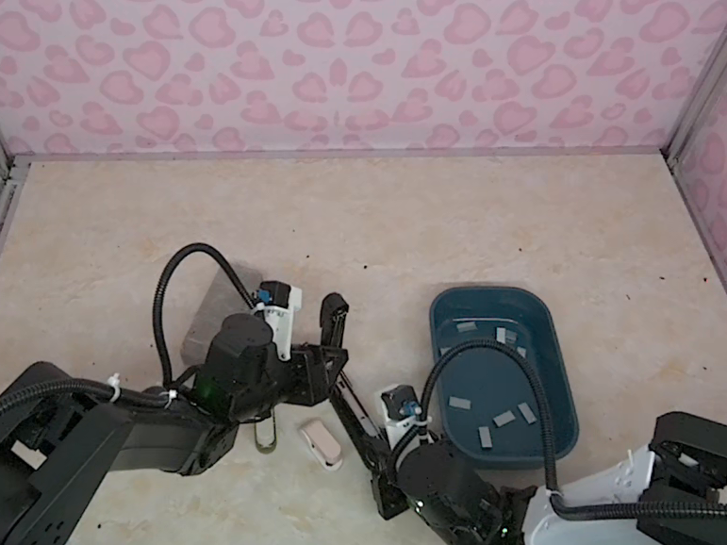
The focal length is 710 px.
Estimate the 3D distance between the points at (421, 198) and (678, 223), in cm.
41.7
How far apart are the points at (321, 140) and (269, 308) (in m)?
0.48
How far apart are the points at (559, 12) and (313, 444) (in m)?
0.72
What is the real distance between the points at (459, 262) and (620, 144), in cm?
42.7
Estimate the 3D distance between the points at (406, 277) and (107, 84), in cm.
57.5
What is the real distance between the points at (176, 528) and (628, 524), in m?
0.53
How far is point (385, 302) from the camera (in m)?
1.04
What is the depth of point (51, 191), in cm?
119.4
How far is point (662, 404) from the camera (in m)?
0.94
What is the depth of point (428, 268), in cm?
108.4
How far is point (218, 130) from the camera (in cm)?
122.9
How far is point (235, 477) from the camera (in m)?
0.88
